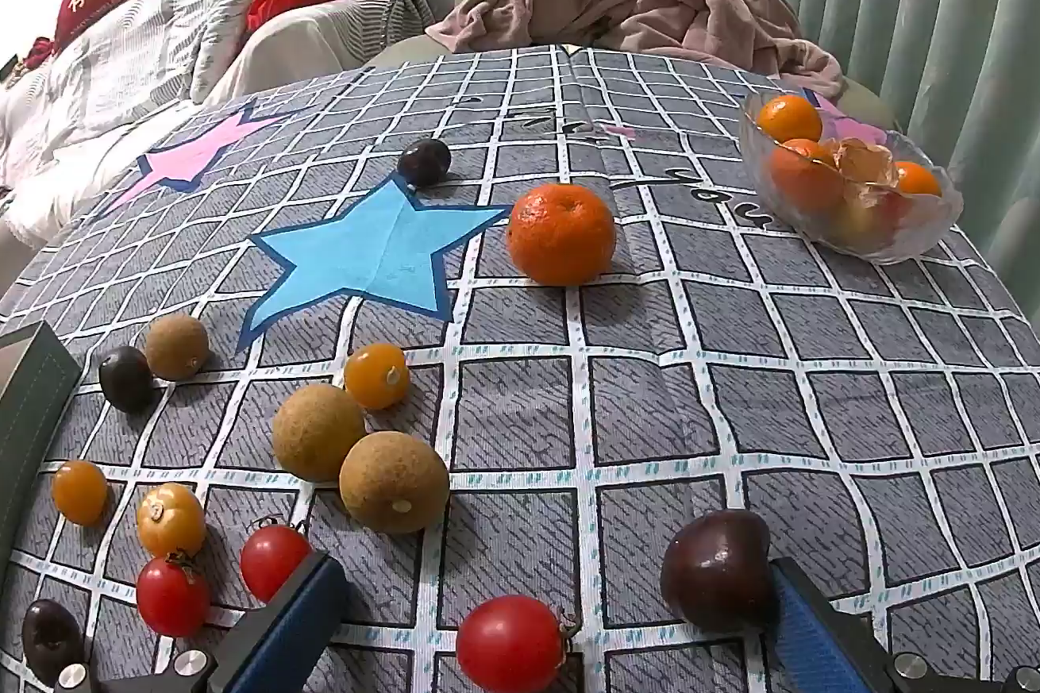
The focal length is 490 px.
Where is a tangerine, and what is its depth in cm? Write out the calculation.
Pixel: (562, 232)
Edges: (506, 235), (616, 235)
Size in pixels = 616 − 506 = 110 px
True size ≈ 3.8 cm
Depth = focal length × true size / size in pixels = 490 × 3.8 / 110 = 16.9 cm
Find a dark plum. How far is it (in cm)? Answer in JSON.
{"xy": [717, 569], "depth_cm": 9.6}
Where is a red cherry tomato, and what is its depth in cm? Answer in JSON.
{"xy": [513, 644], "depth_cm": 8.8}
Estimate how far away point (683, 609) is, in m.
0.099
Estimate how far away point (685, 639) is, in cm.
10.3
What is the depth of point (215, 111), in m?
0.391
